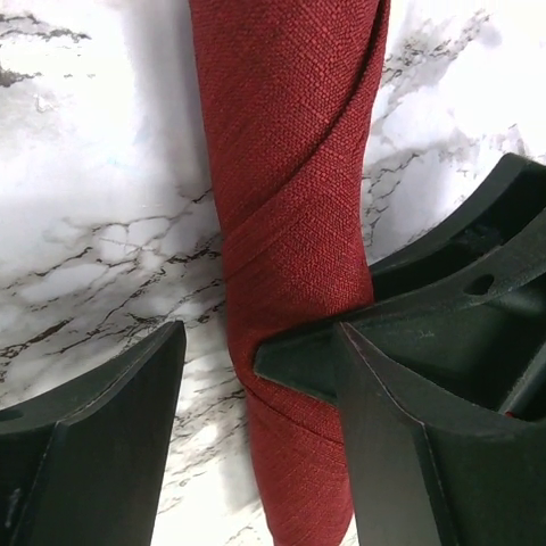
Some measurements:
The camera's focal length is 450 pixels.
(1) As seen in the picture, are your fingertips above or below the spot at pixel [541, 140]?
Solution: below
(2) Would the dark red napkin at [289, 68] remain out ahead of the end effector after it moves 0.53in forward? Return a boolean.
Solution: true
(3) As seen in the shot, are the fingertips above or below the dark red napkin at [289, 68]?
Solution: below
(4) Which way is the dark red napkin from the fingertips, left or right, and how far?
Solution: right by 0.4in
